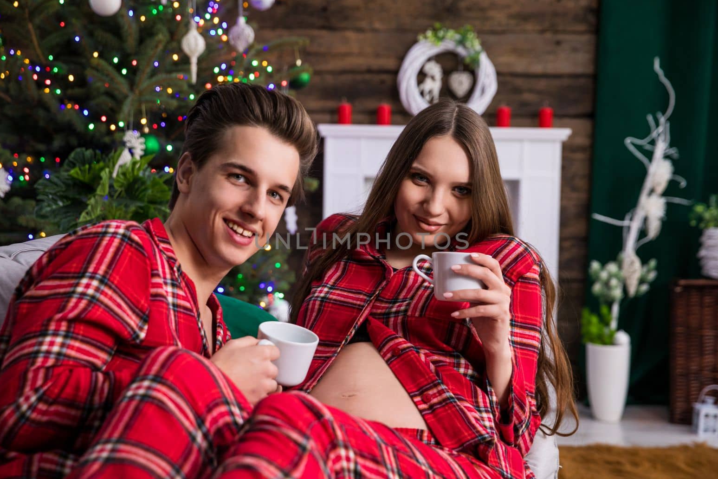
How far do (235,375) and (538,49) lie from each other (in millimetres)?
3489

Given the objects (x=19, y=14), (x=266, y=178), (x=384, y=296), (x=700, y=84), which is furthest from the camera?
(x=700, y=84)

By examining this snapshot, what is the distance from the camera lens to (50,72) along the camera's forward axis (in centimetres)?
280

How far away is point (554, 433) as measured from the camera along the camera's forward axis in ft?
4.95

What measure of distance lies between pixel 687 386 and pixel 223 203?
3.18 metres

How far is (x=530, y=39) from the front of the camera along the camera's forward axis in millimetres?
3916

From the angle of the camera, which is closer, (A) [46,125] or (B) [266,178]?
(B) [266,178]

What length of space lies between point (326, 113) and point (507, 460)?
3.00m

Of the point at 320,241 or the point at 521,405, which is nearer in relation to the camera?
the point at 521,405

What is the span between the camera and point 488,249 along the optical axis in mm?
1453

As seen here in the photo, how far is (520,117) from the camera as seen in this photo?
3.95 meters

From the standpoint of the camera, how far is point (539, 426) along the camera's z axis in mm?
1424

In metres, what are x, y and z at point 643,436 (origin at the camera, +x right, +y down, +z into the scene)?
(1.50, 1.04, 3.29)

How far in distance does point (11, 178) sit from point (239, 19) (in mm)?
1216

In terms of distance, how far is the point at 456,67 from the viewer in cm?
391

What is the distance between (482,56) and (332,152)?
3.56 feet

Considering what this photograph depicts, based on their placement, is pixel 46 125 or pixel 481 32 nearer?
pixel 46 125

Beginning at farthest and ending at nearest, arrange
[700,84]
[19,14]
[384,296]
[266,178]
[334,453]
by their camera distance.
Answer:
[700,84] → [19,14] → [384,296] → [266,178] → [334,453]

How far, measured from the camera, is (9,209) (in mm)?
2594

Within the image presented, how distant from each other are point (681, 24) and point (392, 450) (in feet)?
12.2

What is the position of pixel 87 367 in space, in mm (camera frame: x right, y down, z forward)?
(-412, 195, 949)

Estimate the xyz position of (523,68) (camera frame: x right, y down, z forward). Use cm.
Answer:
(104, -108, 393)

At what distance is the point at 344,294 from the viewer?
1543 mm
